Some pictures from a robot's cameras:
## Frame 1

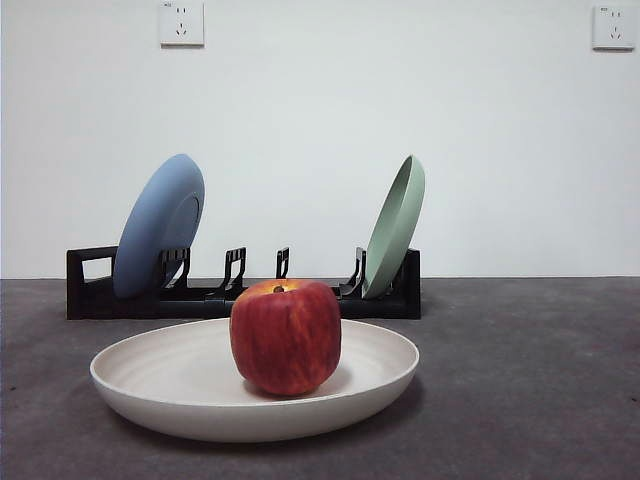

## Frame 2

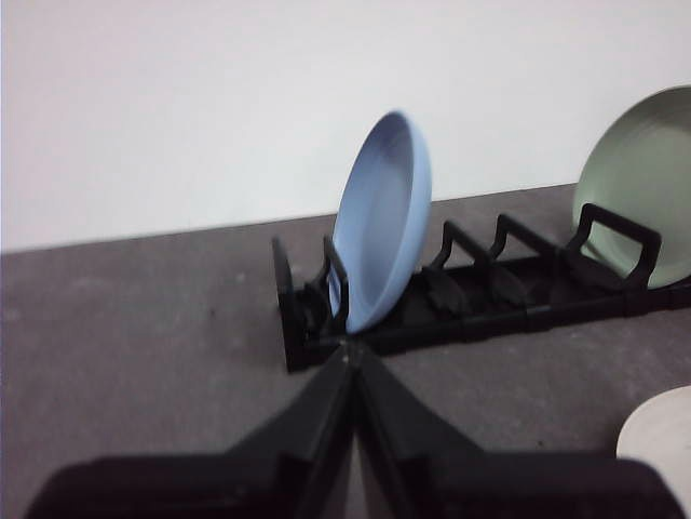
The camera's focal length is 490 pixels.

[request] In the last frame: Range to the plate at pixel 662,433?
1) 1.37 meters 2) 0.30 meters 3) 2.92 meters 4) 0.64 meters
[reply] 2
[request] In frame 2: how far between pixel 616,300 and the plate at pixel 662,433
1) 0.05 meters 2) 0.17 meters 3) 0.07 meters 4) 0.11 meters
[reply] 2
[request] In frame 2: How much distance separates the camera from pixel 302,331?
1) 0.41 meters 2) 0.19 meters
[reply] 1
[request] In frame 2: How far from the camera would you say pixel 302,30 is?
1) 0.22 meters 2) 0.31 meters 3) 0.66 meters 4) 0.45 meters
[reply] 3
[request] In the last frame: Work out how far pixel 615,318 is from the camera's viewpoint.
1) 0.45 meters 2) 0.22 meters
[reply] 1
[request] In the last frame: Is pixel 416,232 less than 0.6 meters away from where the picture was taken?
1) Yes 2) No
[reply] 1
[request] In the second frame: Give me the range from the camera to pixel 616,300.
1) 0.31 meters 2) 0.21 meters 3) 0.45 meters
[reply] 3
